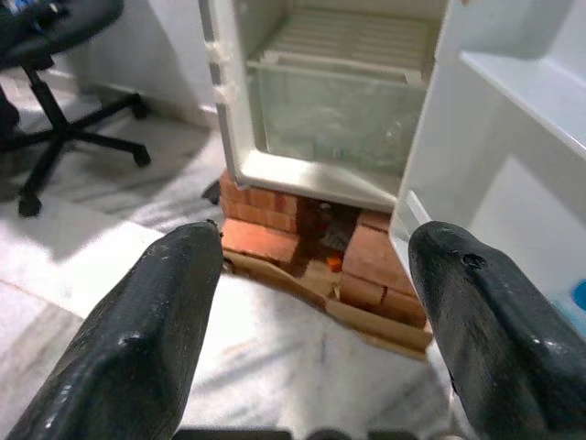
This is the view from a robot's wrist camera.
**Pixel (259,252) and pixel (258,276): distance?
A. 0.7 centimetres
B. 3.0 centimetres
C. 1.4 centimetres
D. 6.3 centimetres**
D. 6.3 centimetres

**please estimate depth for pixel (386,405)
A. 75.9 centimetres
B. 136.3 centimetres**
A. 75.9 centimetres

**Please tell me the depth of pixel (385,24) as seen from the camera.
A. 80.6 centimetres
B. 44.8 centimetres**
A. 80.6 centimetres

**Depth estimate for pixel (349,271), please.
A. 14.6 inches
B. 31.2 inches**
B. 31.2 inches

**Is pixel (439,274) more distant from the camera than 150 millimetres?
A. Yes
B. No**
B. No

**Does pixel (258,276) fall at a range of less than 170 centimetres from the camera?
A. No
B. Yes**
B. Yes

